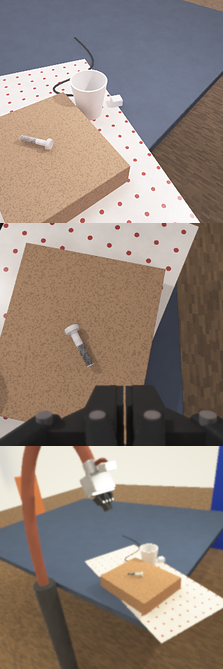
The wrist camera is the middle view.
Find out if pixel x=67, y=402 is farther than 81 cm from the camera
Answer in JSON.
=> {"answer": false}
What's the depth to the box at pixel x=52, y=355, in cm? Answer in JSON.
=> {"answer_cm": 37.6}
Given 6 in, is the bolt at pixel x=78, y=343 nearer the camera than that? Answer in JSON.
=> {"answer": false}
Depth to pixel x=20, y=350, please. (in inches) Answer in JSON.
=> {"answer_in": 14.8}
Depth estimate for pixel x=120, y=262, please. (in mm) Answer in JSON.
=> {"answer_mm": 397}
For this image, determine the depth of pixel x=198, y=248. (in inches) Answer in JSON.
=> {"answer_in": 44.3}
